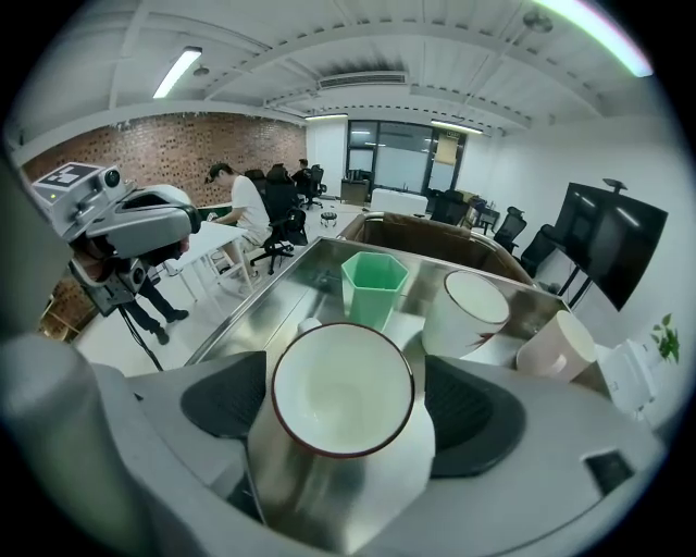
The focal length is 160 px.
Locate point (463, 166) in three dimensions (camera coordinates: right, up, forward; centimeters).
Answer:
(317.8, 285.0, 327.4)

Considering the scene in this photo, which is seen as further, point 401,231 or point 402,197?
point 402,197

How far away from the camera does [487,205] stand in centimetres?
306.9

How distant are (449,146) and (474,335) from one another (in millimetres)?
5602

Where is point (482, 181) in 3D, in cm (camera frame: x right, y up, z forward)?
(367.1, 248.5, 319.9)

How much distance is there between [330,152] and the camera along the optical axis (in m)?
4.457

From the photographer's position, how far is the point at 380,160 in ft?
13.902

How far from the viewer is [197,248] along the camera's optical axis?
2.914 feet

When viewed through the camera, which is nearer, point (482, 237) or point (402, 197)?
point (482, 237)

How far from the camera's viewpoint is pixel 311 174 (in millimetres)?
3649

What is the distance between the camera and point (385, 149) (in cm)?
402.6

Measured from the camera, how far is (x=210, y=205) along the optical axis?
8.612 ft

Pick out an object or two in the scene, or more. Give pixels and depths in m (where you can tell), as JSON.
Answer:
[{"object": "cart", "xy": [266, 300]}, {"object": "pale mug", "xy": [556, 347]}, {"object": "white mug", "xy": [467, 313], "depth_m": 0.124}, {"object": "green cup", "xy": [372, 284]}]

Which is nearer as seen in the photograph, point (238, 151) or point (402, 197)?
point (238, 151)

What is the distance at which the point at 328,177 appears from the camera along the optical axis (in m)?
4.902

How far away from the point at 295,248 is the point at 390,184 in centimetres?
384.0

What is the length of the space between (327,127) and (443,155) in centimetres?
349.3

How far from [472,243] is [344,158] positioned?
210.37 inches
